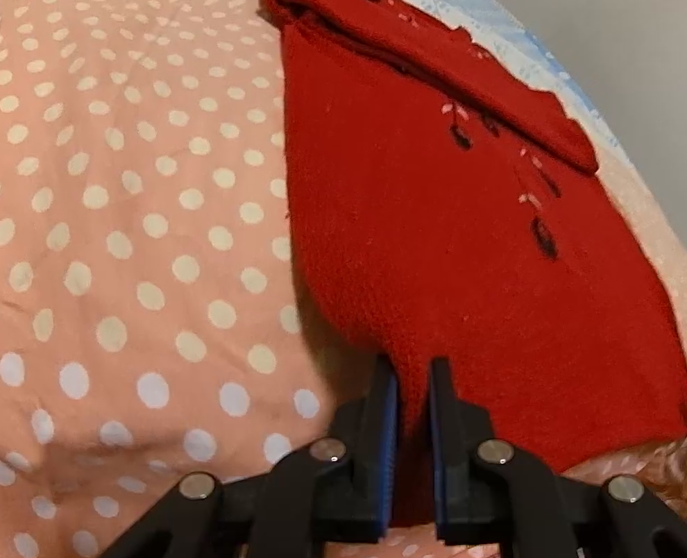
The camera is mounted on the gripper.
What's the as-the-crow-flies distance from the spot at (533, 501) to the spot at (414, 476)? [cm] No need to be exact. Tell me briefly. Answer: Best guess: 5 centimeters.
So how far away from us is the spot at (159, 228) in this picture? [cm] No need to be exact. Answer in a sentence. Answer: The depth is 13 centimeters.
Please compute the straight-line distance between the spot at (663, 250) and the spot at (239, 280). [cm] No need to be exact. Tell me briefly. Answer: Best guess: 54 centimeters.
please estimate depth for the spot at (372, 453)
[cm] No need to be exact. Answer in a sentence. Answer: The spot at (372, 453) sits about 8 centimeters away.
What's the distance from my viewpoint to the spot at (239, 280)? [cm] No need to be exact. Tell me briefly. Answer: Roughly 14 centimeters from the viewpoint.
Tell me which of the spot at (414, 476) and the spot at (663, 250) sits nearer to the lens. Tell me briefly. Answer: The spot at (414, 476), by the look of it.
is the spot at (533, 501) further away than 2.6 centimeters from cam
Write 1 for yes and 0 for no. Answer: 1
